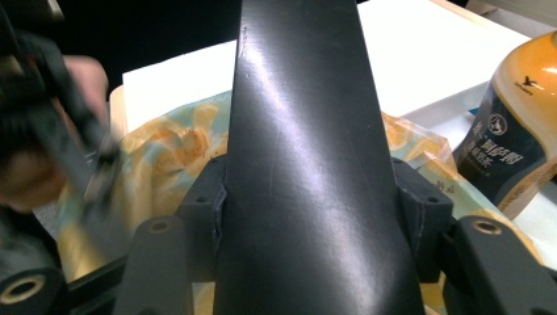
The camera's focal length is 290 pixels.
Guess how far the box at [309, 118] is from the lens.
9.3 centimetres

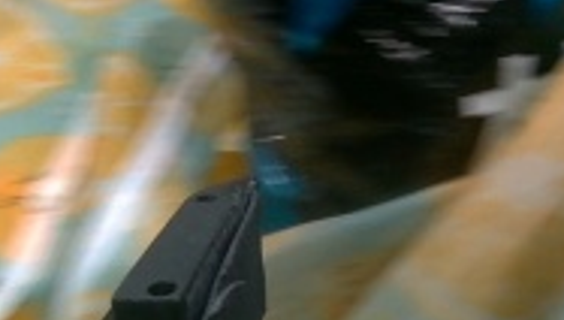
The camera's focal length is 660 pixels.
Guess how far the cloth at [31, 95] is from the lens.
21.6 centimetres

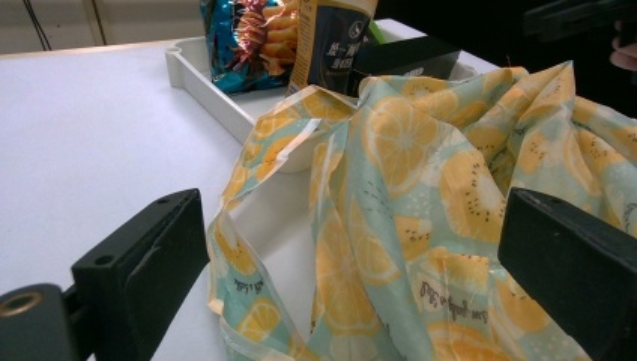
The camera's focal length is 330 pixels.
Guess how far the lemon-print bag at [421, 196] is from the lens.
14.3 centimetres

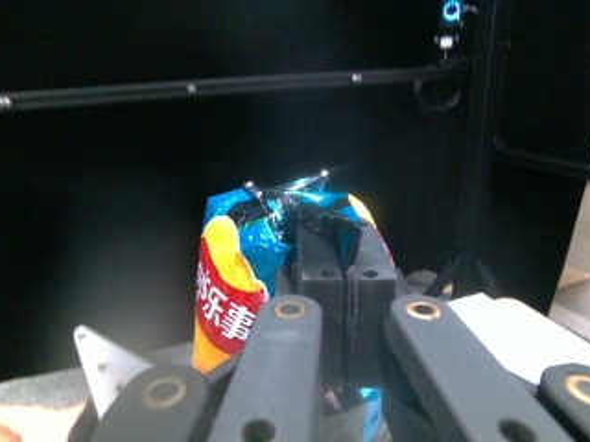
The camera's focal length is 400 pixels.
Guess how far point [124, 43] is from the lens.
111.3 centimetres

